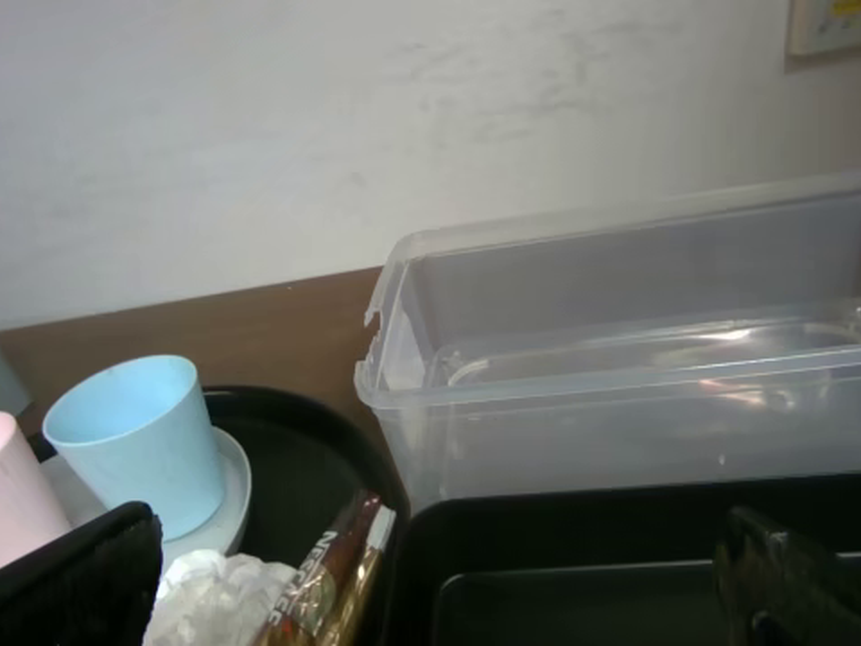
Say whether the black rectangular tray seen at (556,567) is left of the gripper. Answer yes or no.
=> no
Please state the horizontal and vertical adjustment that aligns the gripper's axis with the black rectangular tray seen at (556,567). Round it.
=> You'd move 6 centimetres right and 15 centimetres down.
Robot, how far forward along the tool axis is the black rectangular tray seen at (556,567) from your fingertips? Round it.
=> Roughly 13 centimetres ahead of the tips.
